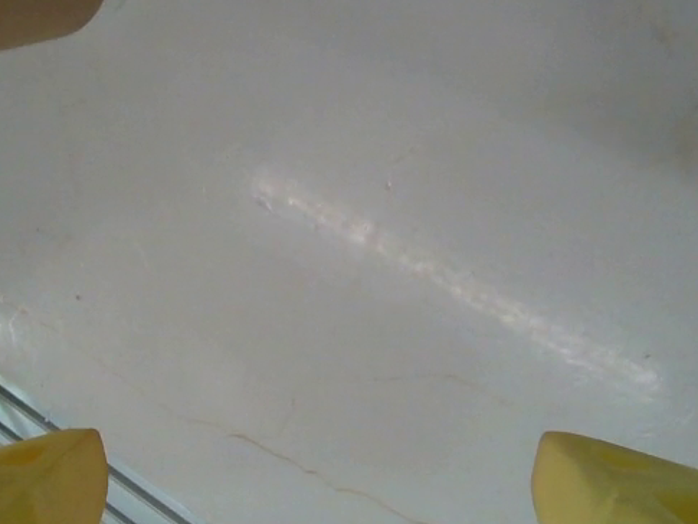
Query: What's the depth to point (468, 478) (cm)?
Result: Around 19.3 cm.
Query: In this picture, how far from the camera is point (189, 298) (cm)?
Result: Around 21.2 cm.
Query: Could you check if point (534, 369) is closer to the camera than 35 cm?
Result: Yes.
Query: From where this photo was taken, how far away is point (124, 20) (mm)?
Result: Around 178 mm.
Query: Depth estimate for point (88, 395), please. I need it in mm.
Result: Around 262 mm.
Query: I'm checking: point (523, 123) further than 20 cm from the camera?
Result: No.
